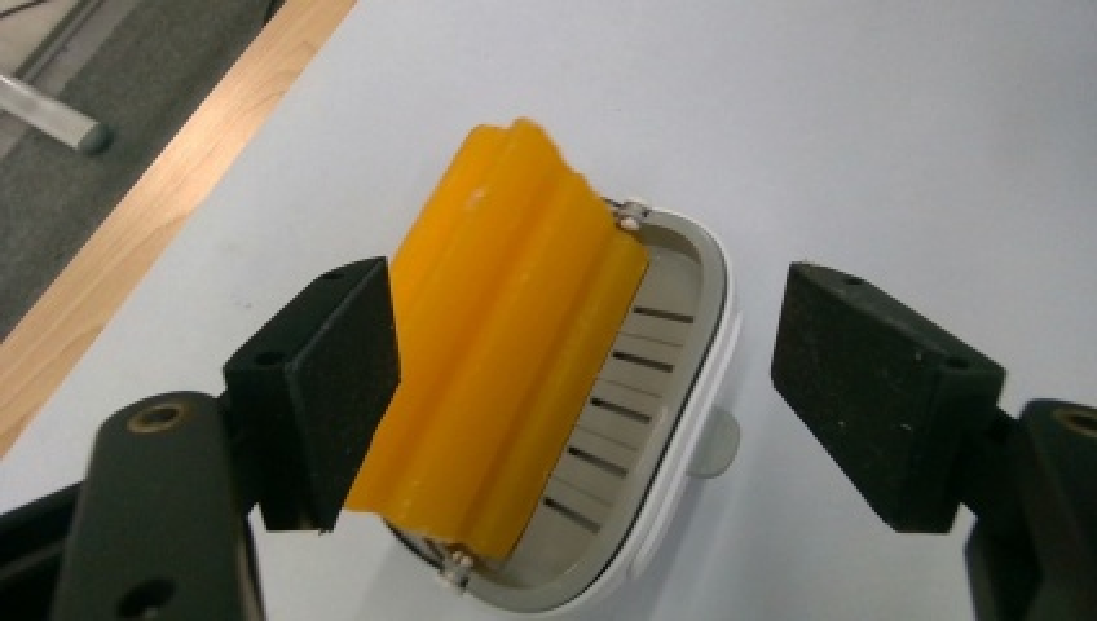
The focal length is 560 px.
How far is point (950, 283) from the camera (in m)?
0.213
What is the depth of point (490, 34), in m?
0.279
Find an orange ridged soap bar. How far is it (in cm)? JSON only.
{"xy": [518, 265], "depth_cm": 17.0}
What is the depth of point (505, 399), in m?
0.168
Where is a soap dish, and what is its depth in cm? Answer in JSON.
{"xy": [653, 438], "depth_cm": 16.2}
